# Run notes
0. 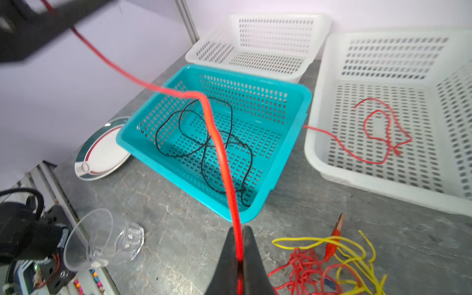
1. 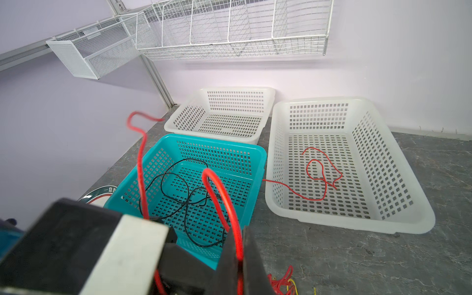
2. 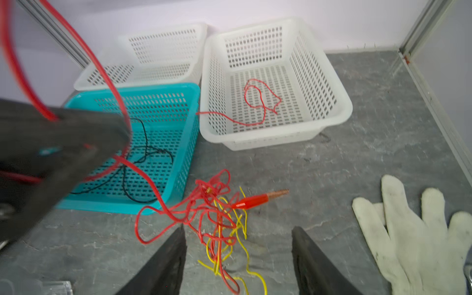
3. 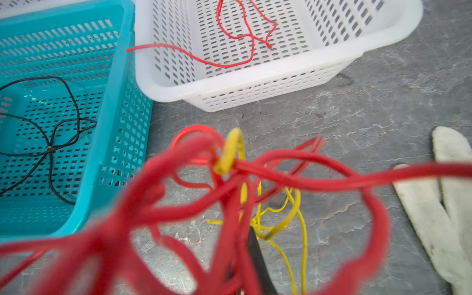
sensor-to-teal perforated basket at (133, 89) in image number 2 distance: 39.5 centimeters
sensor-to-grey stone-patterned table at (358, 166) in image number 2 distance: 32.4 centimeters
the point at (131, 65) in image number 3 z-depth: 17.8 centimeters
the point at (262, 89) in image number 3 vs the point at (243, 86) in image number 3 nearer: the point at (243, 86) in image number 3
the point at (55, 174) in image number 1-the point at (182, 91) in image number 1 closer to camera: the point at (55, 174) in image number 1
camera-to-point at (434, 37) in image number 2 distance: 42.4 centimeters
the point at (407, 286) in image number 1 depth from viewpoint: 28.5 centimeters
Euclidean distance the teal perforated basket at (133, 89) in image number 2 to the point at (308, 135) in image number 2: 41.3 centimeters
